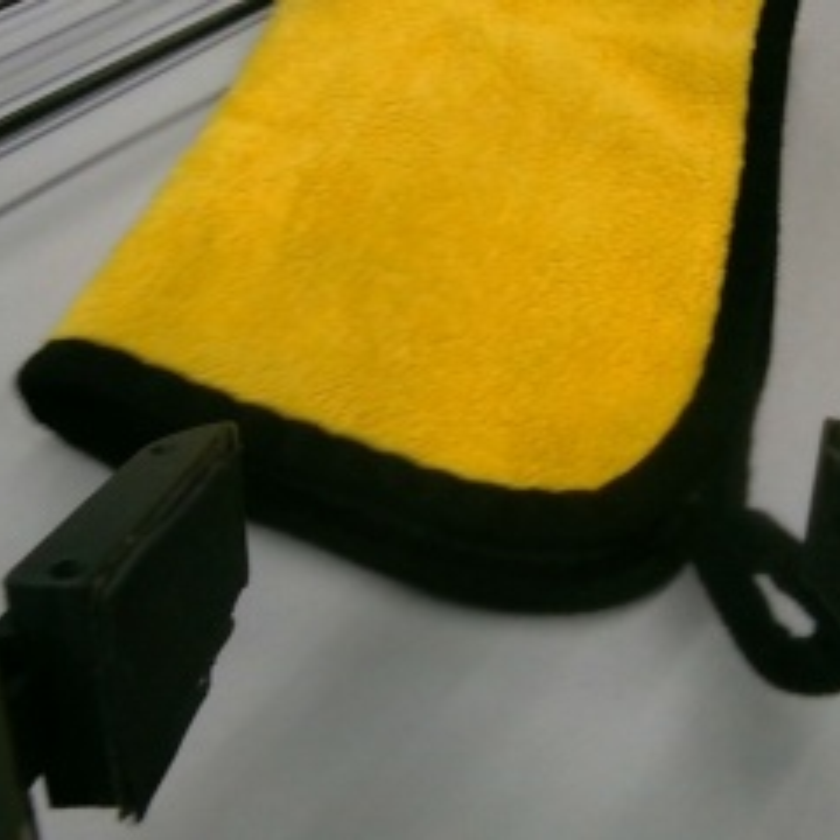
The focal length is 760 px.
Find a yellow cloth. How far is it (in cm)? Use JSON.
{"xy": [421, 257], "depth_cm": 17.6}
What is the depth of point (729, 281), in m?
0.17
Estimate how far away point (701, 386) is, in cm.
15.7
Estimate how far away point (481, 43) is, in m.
0.21
